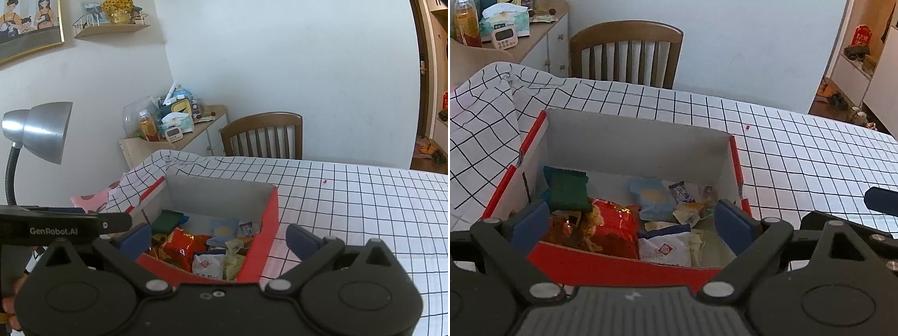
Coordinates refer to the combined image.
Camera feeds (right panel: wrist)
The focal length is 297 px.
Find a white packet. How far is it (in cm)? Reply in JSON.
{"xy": [667, 251], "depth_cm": 32.3}
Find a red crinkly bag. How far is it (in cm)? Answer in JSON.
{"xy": [614, 223], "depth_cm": 32.7}
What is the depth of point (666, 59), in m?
1.175
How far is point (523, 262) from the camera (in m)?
0.069
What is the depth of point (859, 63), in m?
2.247
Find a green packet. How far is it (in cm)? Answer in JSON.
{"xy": [568, 188], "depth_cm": 37.0}
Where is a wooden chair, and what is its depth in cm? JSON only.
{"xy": [627, 51], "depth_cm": 111.0}
